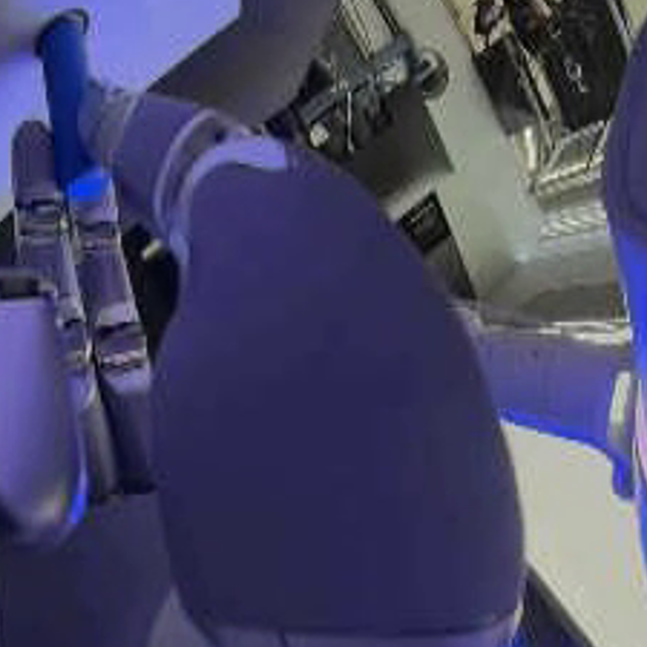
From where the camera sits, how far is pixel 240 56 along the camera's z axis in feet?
0.847

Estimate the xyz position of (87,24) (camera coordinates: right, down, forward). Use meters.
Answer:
(-0.078, -0.086, 0.102)

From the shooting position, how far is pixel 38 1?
75 mm

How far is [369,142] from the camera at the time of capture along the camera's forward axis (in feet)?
4.913

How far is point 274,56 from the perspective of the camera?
32.0cm

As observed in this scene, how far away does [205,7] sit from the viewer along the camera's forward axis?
162 mm

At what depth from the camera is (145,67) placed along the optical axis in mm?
165

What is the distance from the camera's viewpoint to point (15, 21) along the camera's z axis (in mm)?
73

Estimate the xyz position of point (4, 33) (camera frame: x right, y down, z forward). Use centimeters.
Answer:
(-8.8, -6.8, 7.2)

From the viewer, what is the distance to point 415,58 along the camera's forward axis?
137.2 cm

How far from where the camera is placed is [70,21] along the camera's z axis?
89 mm
